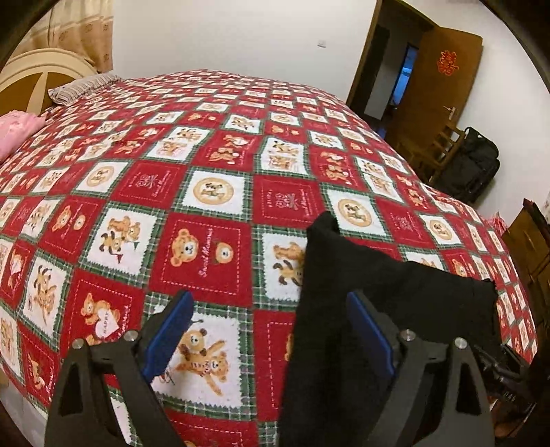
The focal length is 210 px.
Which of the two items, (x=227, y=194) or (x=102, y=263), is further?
(x=227, y=194)

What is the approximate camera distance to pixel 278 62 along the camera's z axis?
1521 millimetres

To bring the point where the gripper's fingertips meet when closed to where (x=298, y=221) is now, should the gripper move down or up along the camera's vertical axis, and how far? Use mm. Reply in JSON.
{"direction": "up", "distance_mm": 50}

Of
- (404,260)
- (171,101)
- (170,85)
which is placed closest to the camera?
(404,260)

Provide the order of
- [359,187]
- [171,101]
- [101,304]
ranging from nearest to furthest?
[101,304], [359,187], [171,101]

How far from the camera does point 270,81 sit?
1001mm

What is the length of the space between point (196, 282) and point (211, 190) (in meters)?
0.129

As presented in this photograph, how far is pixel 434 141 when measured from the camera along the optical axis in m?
1.413

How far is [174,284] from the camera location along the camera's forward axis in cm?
17.0

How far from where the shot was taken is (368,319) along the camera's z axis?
3.31 inches

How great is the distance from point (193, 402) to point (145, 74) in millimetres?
2313

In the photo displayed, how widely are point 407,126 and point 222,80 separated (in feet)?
6.889

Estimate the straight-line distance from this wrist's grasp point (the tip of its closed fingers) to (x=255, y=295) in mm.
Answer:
54

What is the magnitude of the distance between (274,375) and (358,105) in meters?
4.166

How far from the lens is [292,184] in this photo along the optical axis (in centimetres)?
29.5

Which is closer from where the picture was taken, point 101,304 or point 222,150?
point 101,304

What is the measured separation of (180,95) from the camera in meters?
0.565

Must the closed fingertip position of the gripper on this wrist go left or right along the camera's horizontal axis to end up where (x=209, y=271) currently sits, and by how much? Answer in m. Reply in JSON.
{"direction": "left", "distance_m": 0.054}

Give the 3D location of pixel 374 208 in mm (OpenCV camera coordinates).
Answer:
(162, -39, 293)

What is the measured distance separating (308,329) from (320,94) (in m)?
1.037

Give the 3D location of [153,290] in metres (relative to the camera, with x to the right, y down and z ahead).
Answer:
(-0.102, 0.049, 0.162)

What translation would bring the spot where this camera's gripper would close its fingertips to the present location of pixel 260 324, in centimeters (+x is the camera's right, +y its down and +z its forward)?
(-0.6, 4.0, 3.2)

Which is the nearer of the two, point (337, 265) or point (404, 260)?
point (337, 265)

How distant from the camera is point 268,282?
19.0 cm

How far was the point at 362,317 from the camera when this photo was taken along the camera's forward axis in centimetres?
9.0

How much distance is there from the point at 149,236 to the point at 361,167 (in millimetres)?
382

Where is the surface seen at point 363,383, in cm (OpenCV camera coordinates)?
(7.2, 11.4, 11.8)
